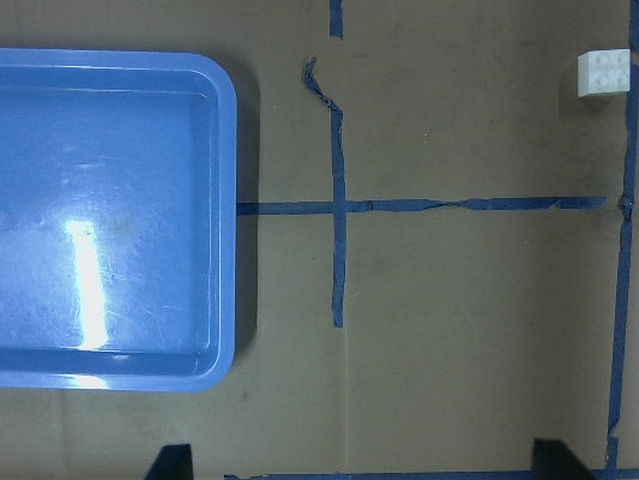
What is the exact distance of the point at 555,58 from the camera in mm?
445

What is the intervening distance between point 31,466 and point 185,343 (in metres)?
0.180

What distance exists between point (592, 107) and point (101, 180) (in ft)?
1.329

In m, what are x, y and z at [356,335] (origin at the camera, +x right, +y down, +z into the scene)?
(0.032, 0.081, 0.472)

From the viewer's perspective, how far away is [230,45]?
17.53 inches

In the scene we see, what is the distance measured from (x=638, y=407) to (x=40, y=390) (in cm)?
52.1

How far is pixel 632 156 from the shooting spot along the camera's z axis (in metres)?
0.453

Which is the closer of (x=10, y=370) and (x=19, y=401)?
(x=10, y=370)

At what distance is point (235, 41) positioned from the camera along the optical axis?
44.5 cm

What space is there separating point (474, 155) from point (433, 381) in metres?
0.194

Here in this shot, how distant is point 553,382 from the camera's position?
476 millimetres

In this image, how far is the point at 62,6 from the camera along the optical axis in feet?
1.454

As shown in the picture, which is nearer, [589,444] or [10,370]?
[10,370]

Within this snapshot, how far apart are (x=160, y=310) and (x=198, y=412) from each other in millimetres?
96

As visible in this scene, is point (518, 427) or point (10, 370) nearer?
point (10, 370)

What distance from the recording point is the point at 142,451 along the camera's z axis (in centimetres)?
48.5

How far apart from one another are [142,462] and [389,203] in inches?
12.31

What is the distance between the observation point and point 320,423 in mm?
481

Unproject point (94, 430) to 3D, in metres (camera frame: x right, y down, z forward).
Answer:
(-0.197, 0.166, 0.483)

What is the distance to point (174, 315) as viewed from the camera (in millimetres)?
470

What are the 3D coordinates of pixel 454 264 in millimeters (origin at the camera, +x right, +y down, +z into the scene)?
(114, 21, 464)
